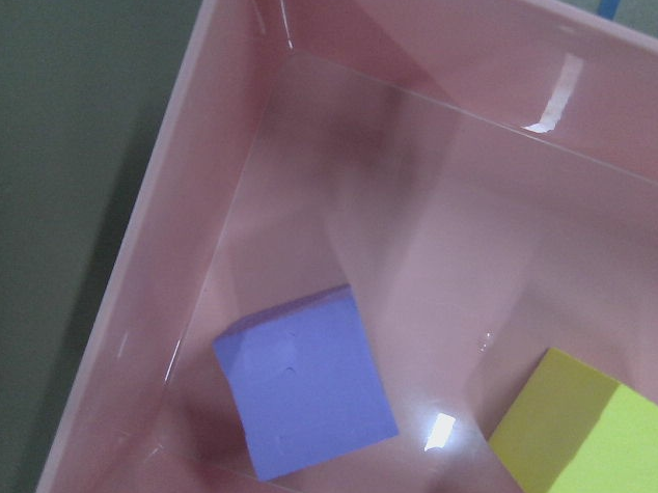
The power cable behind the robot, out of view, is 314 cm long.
How far off is the pink bin at (152, 308) from the spot at (230, 152) in millimeters?

Approximately 78 mm

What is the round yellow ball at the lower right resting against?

It's a block, not a ball.

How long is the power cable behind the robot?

The power cable is 314 cm long.

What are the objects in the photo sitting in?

They are sitting in a shiny pink container with raised sides.

Find the distance between the spot at (146, 144) and the camera. Use millimeters.

Approximately 251 mm

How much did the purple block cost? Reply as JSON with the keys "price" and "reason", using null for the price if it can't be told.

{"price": null, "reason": "The photo doesn't show what the block cost."}

